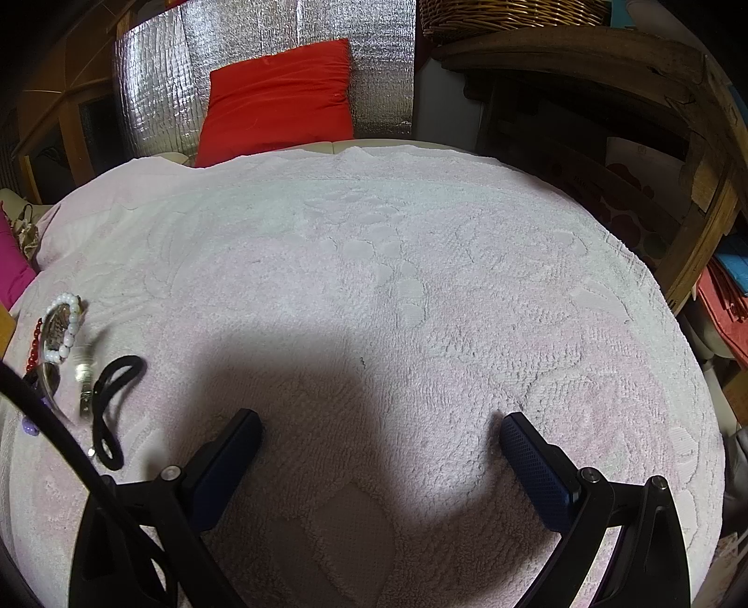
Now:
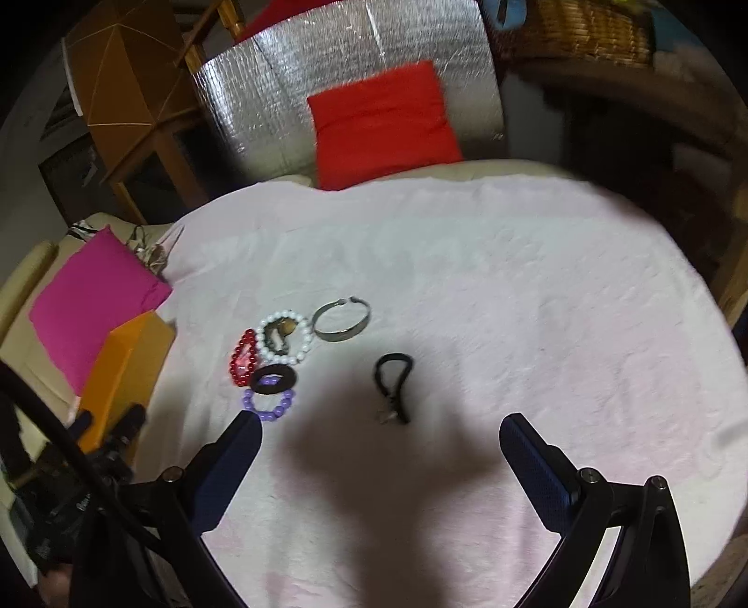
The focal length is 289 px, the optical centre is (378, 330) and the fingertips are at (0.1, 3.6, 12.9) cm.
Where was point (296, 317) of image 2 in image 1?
[69, 303]
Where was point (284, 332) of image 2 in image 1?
[64, 322]
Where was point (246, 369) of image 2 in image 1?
[29, 366]
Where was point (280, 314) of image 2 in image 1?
[61, 300]
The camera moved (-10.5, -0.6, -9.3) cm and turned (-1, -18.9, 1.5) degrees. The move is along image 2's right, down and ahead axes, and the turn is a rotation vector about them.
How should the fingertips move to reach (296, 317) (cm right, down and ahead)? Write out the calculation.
In image 1: (69, 303)
Lens distortion: too large to triangulate
Depth by eye: about 29.7 cm
Right of the camera: about -8.7 cm
Down from the camera: about -1.3 cm
From the fingertips = (right, down, depth) - fingertips = (-8.7, -1.3, 29.7) - (0.1, 3.6, 12.9) = (-8.8, -4.9, 16.8) cm
If I closed now, would that point be between the fingertips? no
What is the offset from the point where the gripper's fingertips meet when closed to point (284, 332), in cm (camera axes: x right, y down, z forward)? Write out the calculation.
In image 1: (64, 322)
Lens distortion: too large to triangulate
Depth by eye: about 30.3 cm
Right of the camera: about -10.3 cm
Down from the camera: about 0.3 cm
From the fingertips = (right, down, depth) - fingertips = (-10.3, 0.3, 30.3) - (0.1, 3.6, 12.9) = (-10.4, -3.3, 17.4) cm
If I closed now, would that point be between the fingertips? no
